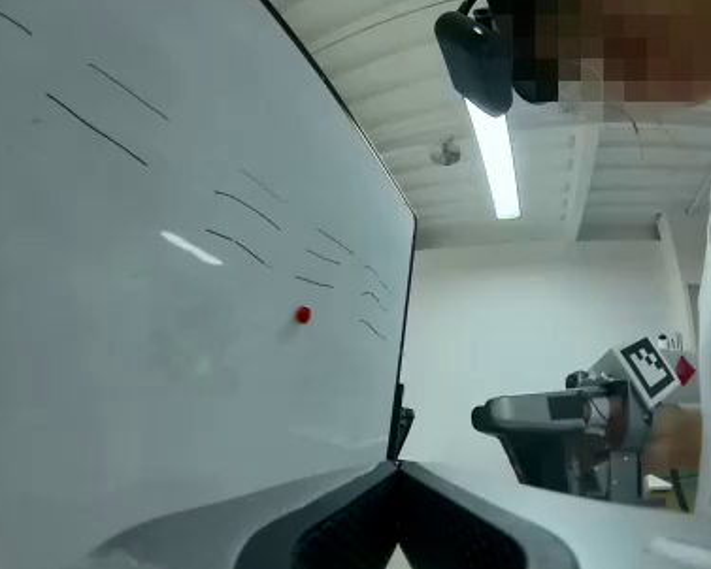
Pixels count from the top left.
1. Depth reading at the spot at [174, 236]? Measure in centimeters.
The camera is separated from the spot at [174, 236] by 29.9 cm.
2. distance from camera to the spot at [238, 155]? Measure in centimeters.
The spot at [238, 155] is at a depth of 37.5 cm.
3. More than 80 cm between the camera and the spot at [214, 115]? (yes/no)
No.
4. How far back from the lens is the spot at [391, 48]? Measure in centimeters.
From where the picture was taken, the spot at [391, 48] is about 143.6 cm away.
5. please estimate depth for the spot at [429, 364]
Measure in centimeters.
The range from the camera to the spot at [429, 364] is 255.5 cm.
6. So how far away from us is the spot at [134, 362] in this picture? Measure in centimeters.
The range from the camera to the spot at [134, 362] is 24.9 cm.
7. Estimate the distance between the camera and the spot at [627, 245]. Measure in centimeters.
Along the camera's viewing axis, the spot at [627, 245] is 211.2 cm out.
